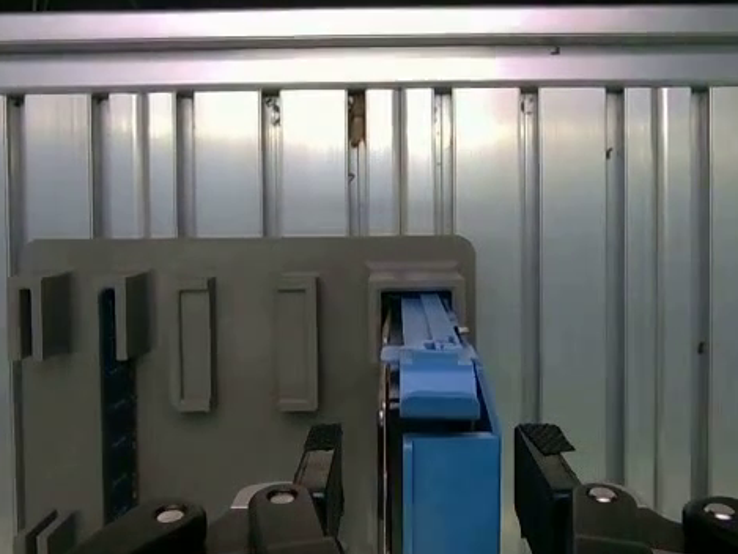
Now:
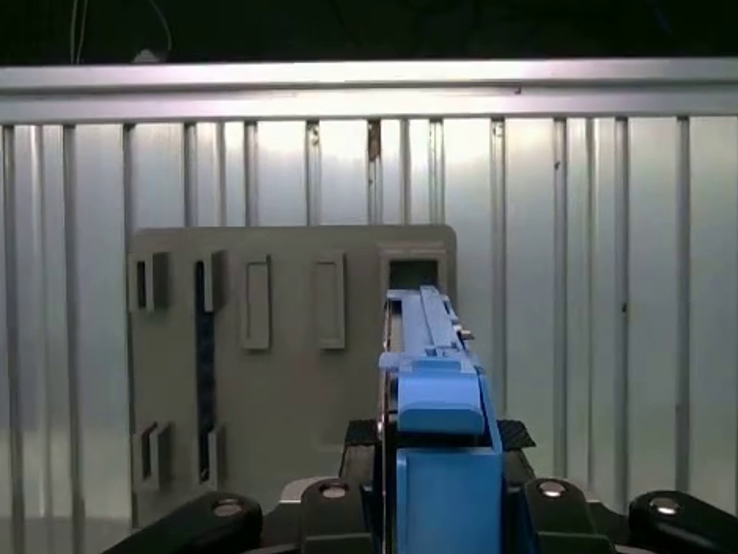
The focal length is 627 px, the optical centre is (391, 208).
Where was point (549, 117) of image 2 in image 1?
[600, 86]
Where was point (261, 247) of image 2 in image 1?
[201, 268]
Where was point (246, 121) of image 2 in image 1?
[179, 92]
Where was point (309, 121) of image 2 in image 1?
[266, 92]
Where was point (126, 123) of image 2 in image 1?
[11, 95]
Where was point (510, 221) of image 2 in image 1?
[546, 232]
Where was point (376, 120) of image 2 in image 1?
[360, 90]
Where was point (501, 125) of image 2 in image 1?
[532, 97]
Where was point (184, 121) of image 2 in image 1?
[93, 93]
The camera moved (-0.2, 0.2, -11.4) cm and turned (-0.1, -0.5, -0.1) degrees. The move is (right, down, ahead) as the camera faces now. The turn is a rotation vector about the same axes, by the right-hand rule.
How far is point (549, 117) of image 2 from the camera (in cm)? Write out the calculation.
In image 1: (600, 86)
Lens distortion: small
Corrected for the turn = (600, 86) rotated by (0.1, 0.5, 0.1) degrees = (606, 85)
Shift in x = 606 - 549 = 57 px
Pixels from centre = 606 - 391 = 215 px
Depth = (focal length * move right - pixels from centre * move ahead) / shift = (627 * (-0.2) - 215 * (-11.4)) / 57 = (-125.4 - (-2451)) / 57 = 2325.6 / 57 = 40.8 cm
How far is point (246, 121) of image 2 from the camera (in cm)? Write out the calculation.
In image 1: (179, 92)
Lens distortion: small
Corrected for the turn = (179, 92) rotated by (0.1, 0.5, 0.1) degrees = (185, 91)
Shift in x = 185 - 246 = -61 px
Pixels from centre = 185 - 391 = -206 px
Depth = (focal length * move right - pixels from centre * move ahead) / shift = (627 * (-0.2) - (-206) * (-11.4)) / (-61) = (-125.4 - 2348.4) / (-61) = -2473.8 / (-61) = 40.6 cm
